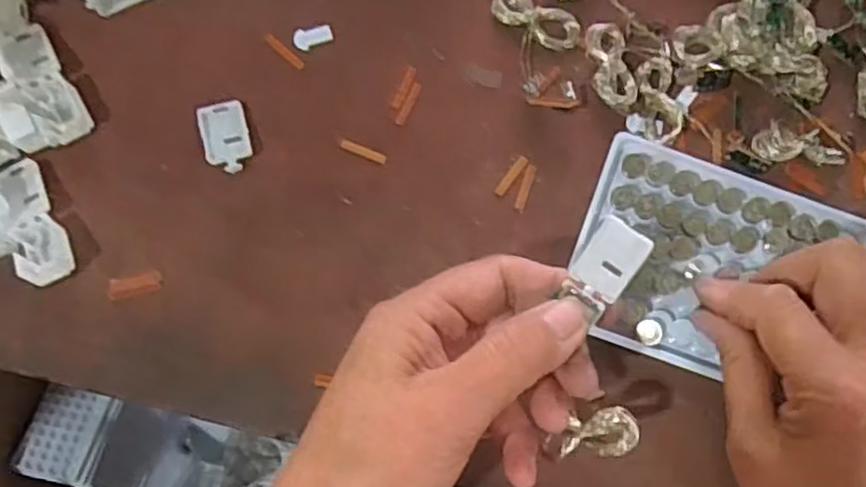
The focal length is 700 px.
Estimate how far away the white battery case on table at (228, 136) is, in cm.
32.0
